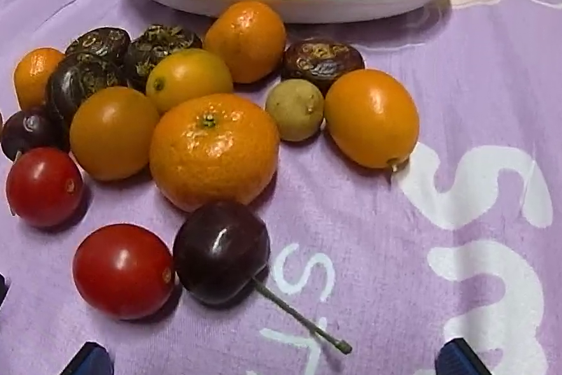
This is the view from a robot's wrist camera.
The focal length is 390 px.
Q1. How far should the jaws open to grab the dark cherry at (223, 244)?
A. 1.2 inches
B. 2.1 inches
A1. A.

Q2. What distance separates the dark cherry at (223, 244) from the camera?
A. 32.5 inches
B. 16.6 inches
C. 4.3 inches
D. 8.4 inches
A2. C.

